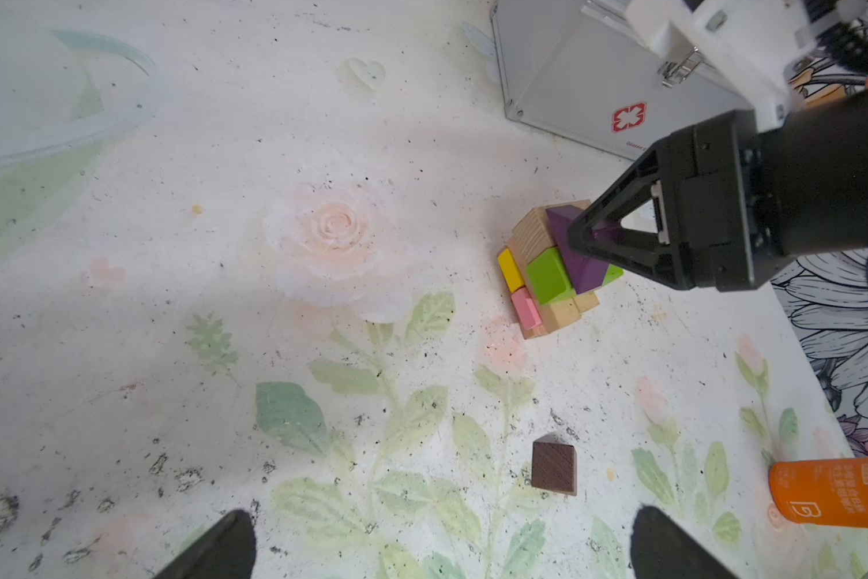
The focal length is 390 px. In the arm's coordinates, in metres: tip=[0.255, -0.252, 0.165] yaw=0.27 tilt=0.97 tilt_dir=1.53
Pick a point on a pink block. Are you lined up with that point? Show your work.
Pink block: pixel (526, 310)
Spot straight below the gripper: (333, 520)
Gap right in the picture: about 0.125 m
Gap up in the picture: about 0.132 m
Picture right, in the arm's axes = (cos(yaw), sin(yaw)) = (cos(0.27), sin(0.27)) = (0.964, 0.267)
Picture up, in the arm's axes = (-sin(yaw), cos(yaw)) = (-0.267, 0.964)
Move = gap right * picture right + gap up * picture up = 0.125 * (0.964, 0.267) + 0.132 * (-0.267, 0.964) = (0.085, 0.161) m
New position = tip + move = (0.255, -0.252) + (0.085, 0.161) = (0.340, -0.091) m
Distance to move = sqrt(0.085^2 + 0.161^2) = 0.182 m
Lined up (within 0.02 m)? 0.182 >= 0.02, so no
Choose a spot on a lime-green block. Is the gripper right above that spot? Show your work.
Lime-green block: pixel (547, 274)
Spot straight below the gripper: (333, 520)
Gap right in the picture: about 0.117 m
Gap up in the picture: about 0.141 m
Picture right, in the arm's axes = (cos(yaw), sin(yaw)) = (cos(0.27), sin(0.27)) = (0.964, 0.267)
Picture up, in the arm's axes = (-sin(yaw), cos(yaw)) = (-0.267, 0.964)
Move = gap right * picture right + gap up * picture up = 0.117 * (0.964, 0.267) + 0.141 * (-0.267, 0.964) = (0.075, 0.167) m
New position = tip + move = (0.255, -0.252) + (0.075, 0.167) = (0.330, -0.085) m
Distance to move = sqrt(0.075^2 + 0.167^2) = 0.183 m
Lined up (within 0.02 m)? 0.183 >= 0.02, so no
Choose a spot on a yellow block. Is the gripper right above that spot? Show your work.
Yellow block: pixel (510, 268)
Spot straight below the gripper: (333, 520)
Gap right in the picture: about 0.113 m
Gap up in the picture: about 0.165 m
Picture right, in the arm's axes = (cos(yaw), sin(yaw)) = (cos(0.27), sin(0.27)) = (0.964, 0.267)
Picture up, in the arm's axes = (-sin(yaw), cos(yaw)) = (-0.267, 0.964)
Move = gap right * picture right + gap up * picture up = 0.113 * (0.964, 0.267) + 0.165 * (-0.267, 0.964) = (0.065, 0.189) m
New position = tip + move = (0.255, -0.252) + (0.065, 0.189) = (0.320, -0.063) m
Distance to move = sqrt(0.065^2 + 0.189^2) = 0.200 m
Lined up (within 0.02 m)? 0.200 >= 0.02, so no
